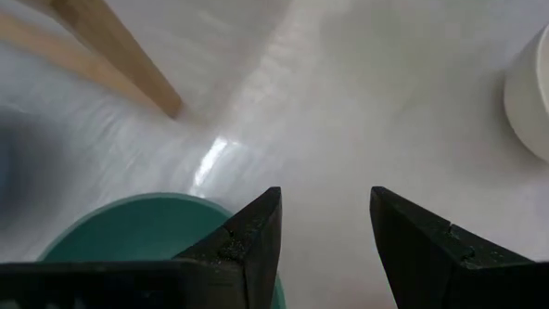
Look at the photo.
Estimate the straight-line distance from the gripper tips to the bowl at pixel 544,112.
The bowl at pixel 544,112 lies roughly 23.5 centimetres from the fingertips.
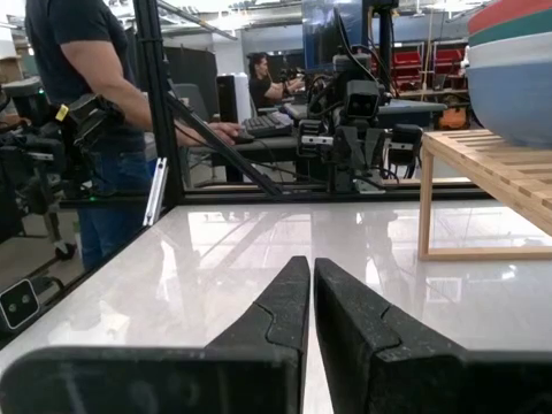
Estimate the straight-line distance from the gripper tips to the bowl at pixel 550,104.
The bowl at pixel 550,104 lies roughly 31.3 centimetres from the fingertips.
